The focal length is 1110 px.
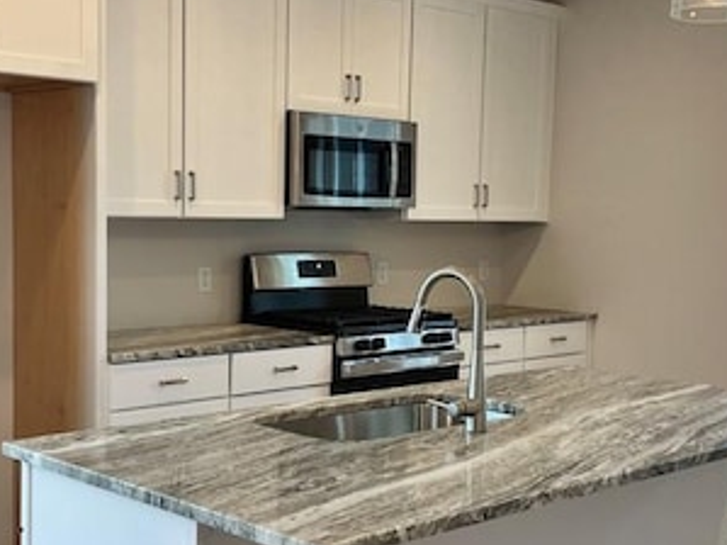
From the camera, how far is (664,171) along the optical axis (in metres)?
5.38

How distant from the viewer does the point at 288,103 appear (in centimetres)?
449

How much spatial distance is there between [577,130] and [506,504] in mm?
3968

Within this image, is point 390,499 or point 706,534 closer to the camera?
point 390,499

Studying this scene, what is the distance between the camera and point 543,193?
5.79m

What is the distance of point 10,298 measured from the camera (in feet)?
13.4

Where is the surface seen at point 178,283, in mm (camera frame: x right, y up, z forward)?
(-757, -45, 4539)

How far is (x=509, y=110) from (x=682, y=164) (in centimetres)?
86

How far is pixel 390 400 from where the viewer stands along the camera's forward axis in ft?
9.66

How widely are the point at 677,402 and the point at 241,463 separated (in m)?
1.39

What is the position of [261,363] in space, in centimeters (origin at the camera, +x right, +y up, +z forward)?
(-39, -34, 418)

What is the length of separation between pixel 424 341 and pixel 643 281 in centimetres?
134

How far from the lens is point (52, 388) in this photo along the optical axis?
12.8ft

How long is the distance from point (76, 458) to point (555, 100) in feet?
13.4

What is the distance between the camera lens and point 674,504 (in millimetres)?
3099

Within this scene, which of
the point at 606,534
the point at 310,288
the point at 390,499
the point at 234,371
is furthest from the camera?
the point at 310,288

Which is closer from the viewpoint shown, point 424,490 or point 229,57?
point 424,490

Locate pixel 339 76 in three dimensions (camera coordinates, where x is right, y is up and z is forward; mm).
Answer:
(-103, 819, 4674)

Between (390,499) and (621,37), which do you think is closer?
(390,499)

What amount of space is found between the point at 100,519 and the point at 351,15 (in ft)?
9.93

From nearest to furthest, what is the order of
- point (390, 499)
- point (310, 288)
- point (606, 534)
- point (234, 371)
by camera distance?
point (390, 499) < point (606, 534) < point (234, 371) < point (310, 288)

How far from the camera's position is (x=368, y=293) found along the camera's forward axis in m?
5.26

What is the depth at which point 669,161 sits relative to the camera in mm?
5362
